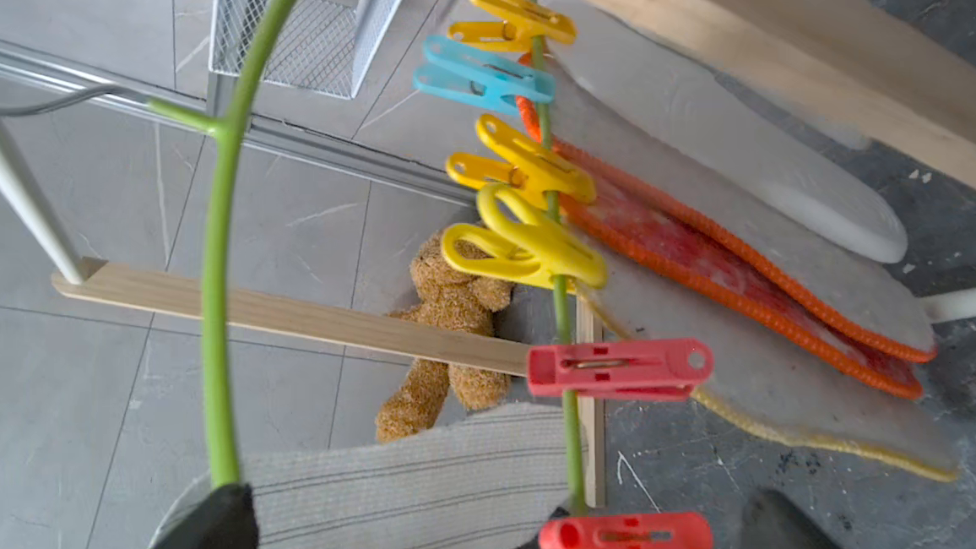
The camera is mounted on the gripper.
how much the gripper must go left-right, up-down and front-back for touching the empty red clip @ (626, 538)? Round it.
Answer:
right 3 cm, down 7 cm and forward 4 cm
